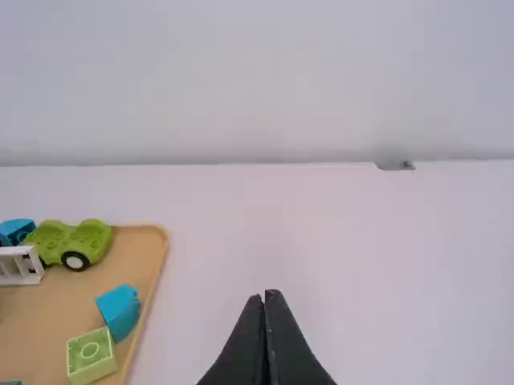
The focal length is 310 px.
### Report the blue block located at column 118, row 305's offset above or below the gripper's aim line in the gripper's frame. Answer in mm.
down 135

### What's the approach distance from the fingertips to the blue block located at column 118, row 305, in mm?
134

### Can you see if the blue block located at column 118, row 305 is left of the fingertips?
Yep

